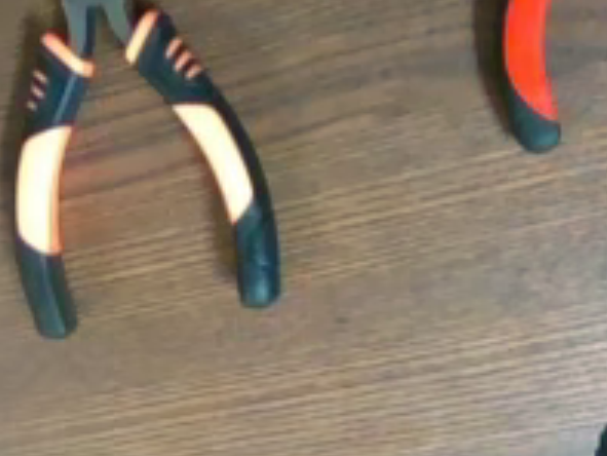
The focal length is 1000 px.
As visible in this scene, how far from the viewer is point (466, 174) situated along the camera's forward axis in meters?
0.297

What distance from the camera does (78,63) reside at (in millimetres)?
286

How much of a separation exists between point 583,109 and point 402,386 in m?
0.093

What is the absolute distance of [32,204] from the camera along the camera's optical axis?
0.290m

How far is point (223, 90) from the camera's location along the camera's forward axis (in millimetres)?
299

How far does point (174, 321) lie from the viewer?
0.308 meters

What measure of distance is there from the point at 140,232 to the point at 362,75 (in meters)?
0.081

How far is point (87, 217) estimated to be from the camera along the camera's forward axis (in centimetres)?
30.6

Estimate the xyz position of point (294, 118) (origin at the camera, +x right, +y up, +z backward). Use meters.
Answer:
(-0.004, 0.032, -0.299)

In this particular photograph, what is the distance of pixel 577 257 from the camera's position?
0.978 ft

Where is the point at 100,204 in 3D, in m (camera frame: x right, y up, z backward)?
(-0.063, 0.007, -0.306)

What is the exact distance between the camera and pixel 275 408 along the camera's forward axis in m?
0.309

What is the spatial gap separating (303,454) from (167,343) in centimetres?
5.1

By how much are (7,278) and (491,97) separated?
0.156 meters

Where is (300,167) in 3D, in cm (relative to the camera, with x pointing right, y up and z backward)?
(-0.2, 1.8, -30.0)

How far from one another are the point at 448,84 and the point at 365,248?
5.2 centimetres

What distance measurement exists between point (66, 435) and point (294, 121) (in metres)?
0.121

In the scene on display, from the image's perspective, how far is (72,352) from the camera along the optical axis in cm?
31.1
